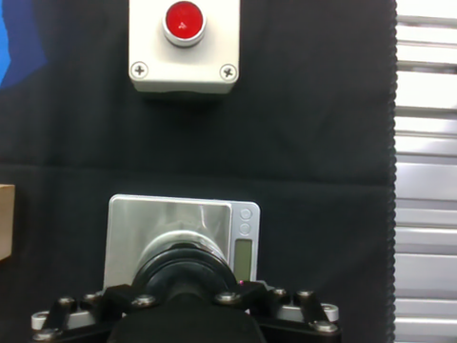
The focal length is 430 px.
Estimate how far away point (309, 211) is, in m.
0.377
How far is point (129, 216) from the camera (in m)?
0.359
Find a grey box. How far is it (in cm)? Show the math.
Pixel: (183, 55)
Opposite edges: (129, 47), (239, 47)
Size in pixels = 239 - 129 = 110 px
True size: about 7.4 cm
Depth = focal length * true size / size in pixels = 430 * 7.4 / 110 = 28.9 cm
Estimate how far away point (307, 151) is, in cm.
37.8
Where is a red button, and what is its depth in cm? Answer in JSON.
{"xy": [183, 17], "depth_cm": 27.7}
